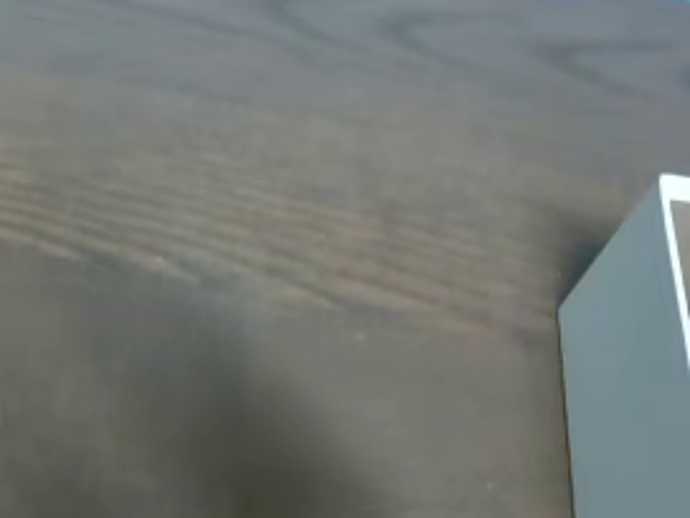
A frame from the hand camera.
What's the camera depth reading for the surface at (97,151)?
Around 18 inches
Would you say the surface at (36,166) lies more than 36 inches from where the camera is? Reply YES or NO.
NO
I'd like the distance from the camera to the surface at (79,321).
Around 15 inches
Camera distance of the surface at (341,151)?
Around 20 inches
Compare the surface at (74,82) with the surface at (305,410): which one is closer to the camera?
The surface at (305,410)
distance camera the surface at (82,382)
Around 15 inches
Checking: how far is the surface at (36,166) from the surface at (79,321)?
Around 4 inches
